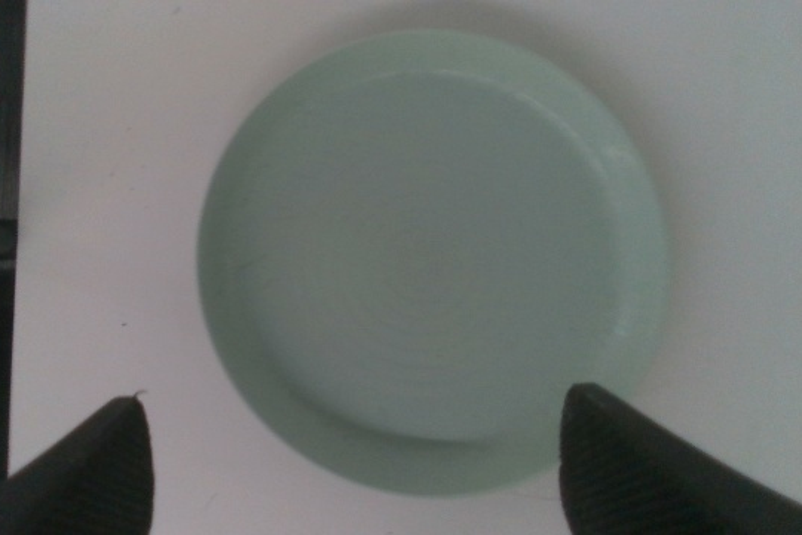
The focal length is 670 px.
- Compared with the jaws, is the green bowl at 434,240 on the left or the right?
- Going by the photo, right.
- Teleop check — nudging the hand 30 cm forward, would it still be short of the green bowl at 434,240?
- nope
